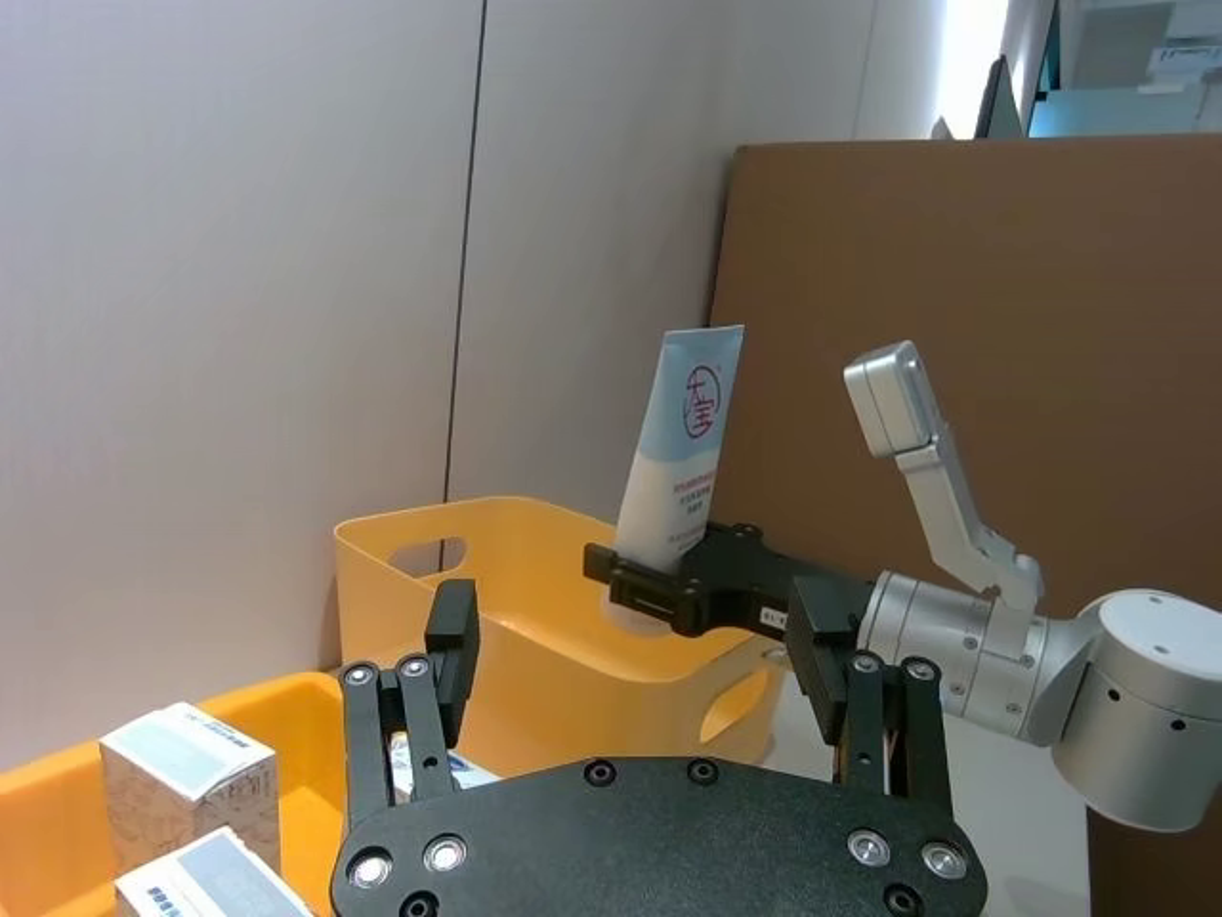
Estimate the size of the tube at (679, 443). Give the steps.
Physical size ≈ 12.7 cm
Edges: (652, 567), (704, 330)
Apparent size = sqrt((704 - 652)^2 + (567 - 330)^2) = 243 px
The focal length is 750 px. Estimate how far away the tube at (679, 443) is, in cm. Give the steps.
Depth = focal length * physical size / apparent size = 750 * 12.7 / 243 = 39.2 cm
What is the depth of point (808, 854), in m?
0.121
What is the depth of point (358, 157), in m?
0.496
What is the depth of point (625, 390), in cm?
85.6
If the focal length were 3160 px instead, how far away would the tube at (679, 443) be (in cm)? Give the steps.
Depth = focal length * physical size / apparent size = 3160 * 12.7 / 243 = 165.2 cm
